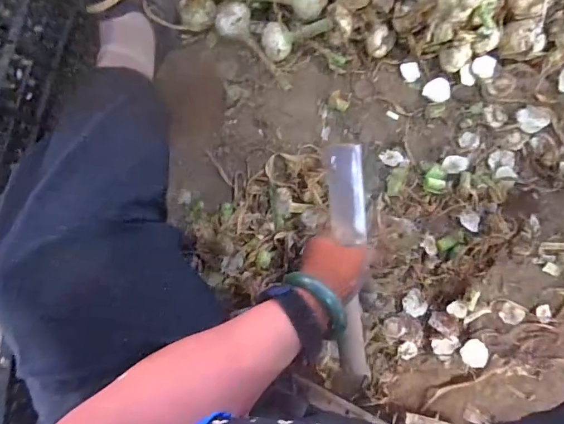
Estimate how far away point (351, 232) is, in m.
0.404
